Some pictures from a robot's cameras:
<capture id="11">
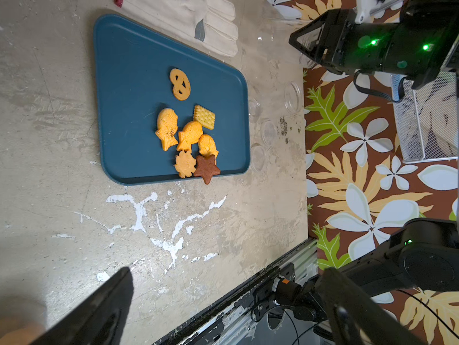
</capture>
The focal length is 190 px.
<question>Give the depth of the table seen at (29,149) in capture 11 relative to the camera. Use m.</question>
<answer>0.211 meters</answer>
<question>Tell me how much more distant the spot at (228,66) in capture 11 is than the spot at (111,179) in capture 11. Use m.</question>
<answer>0.157 meters</answer>
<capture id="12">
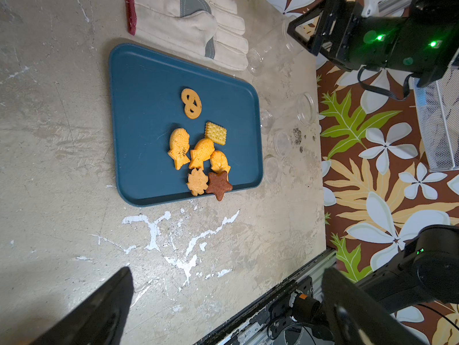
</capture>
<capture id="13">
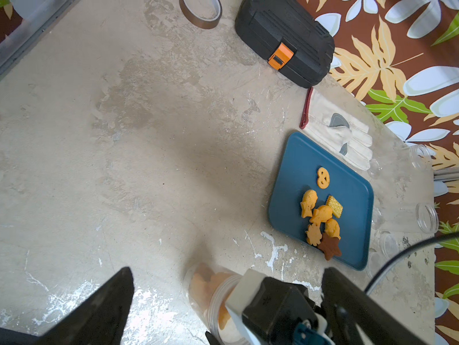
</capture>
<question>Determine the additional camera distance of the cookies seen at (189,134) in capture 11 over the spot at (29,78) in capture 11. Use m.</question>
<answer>0.125 meters</answer>
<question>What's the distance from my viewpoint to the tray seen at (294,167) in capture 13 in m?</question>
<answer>0.442 meters</answer>
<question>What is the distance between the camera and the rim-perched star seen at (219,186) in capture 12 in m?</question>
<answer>0.352 meters</answer>
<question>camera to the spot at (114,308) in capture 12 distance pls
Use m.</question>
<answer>0.081 meters</answer>
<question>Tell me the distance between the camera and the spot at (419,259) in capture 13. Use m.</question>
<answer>0.593 meters</answer>
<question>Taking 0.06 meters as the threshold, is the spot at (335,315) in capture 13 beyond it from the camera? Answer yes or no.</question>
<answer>Yes</answer>
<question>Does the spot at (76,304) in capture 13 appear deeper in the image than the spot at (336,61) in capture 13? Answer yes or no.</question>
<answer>No</answer>
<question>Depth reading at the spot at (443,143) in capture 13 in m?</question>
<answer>0.649 meters</answer>
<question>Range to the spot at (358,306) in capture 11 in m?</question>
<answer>0.071 meters</answer>
